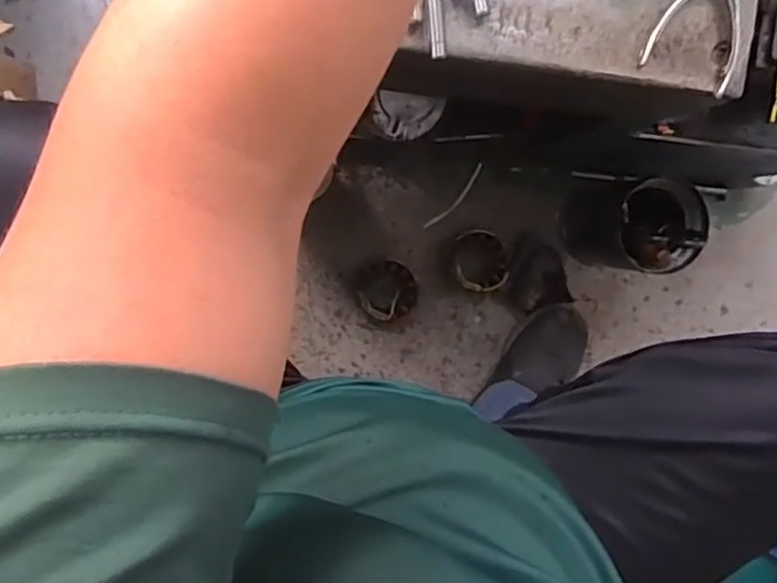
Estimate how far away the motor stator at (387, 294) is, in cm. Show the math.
Opposite edges: (387, 259), (387, 322)
True size: about 8.8 cm
Apparent size = 322 - 259 = 63 px
Focal length: about 650 px
Depth = focal length * true size / apparent size = 650 * 8.8 / 63 = 90.8 cm
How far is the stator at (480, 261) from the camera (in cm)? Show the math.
Opposite edges: (480, 229), (480, 292)
True size: about 8.8 cm
Apparent size = 292 - 229 = 63 px
Depth = focal length * true size / apparent size = 650 * 8.8 / 63 = 90.8 cm
